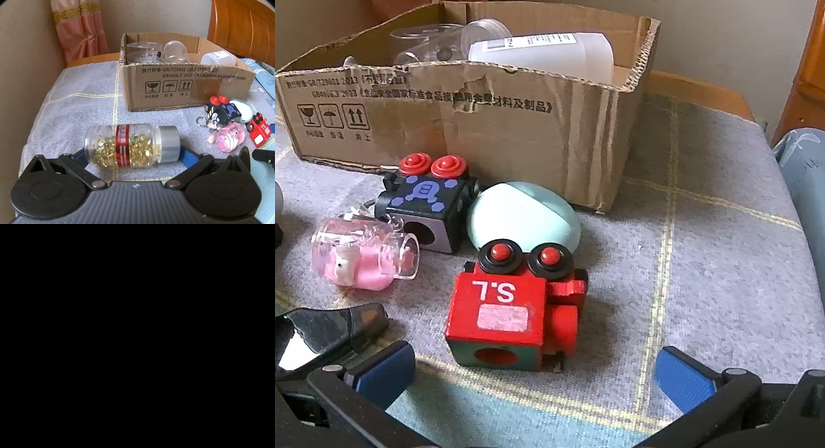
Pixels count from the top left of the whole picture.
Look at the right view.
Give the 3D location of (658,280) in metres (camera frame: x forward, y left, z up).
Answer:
(0.181, -0.054, -0.028)

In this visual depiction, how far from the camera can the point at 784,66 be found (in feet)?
2.294

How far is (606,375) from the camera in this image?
143 mm

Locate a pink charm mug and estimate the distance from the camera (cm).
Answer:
(364, 260), 15.3 cm

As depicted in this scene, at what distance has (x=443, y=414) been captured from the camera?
12.7 centimetres

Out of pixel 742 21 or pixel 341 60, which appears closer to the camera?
pixel 341 60

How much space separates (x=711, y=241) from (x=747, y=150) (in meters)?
0.137

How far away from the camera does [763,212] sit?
8.96 inches

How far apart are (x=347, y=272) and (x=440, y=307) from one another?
0.048 m

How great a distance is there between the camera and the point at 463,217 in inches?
7.30

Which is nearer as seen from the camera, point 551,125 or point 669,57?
point 551,125

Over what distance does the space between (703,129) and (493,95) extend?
20.9 cm

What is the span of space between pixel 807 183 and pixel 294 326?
0.626 metres

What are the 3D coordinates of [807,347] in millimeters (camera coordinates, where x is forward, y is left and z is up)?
(152, -135, -60)

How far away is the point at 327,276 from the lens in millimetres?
156

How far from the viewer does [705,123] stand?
31.7 cm

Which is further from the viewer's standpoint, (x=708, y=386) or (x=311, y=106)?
(x=311, y=106)

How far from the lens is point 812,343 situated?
0.153 meters

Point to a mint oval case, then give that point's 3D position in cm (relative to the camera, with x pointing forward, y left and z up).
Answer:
(524,217), at (17.7, 1.2, 0.3)
